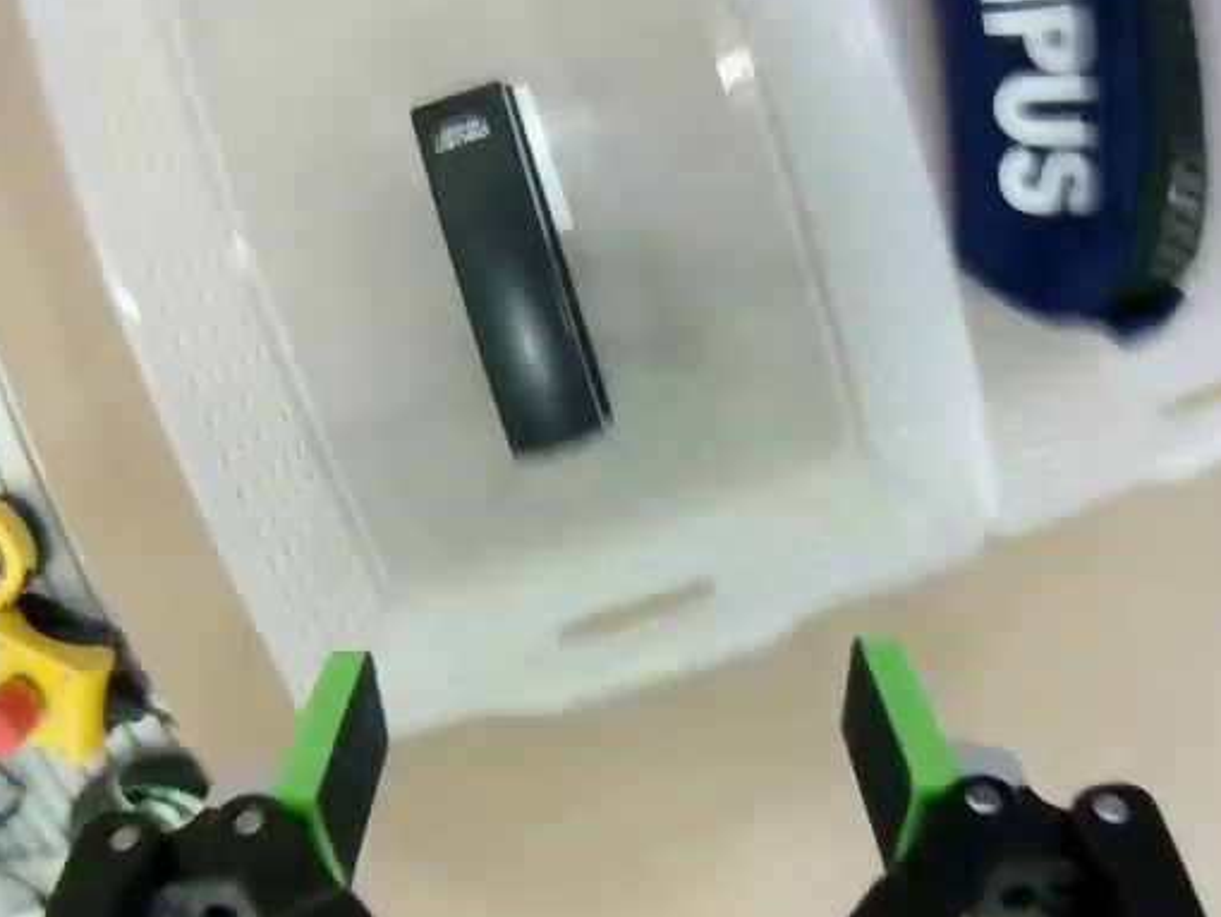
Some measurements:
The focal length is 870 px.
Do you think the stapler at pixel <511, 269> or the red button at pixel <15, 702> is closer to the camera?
The stapler
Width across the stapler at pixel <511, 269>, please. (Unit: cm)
3.2 centimeters
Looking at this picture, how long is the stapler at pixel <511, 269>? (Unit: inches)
4.3 inches
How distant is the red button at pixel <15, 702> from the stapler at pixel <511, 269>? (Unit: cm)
39.6 centimeters
